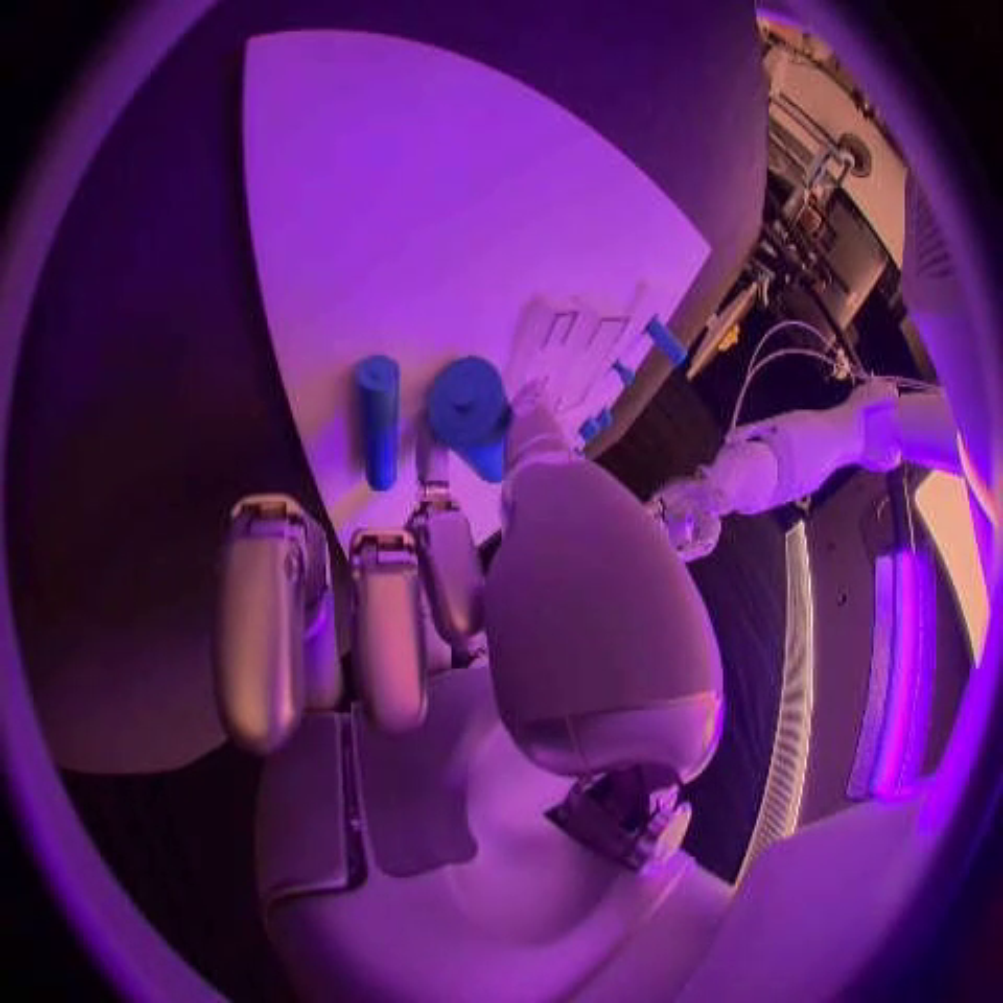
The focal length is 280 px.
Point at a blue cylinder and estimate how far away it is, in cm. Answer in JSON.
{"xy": [377, 418], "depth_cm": 8.9}
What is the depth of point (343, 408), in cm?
9.3
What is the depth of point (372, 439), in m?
0.096
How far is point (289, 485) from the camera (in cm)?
9.9
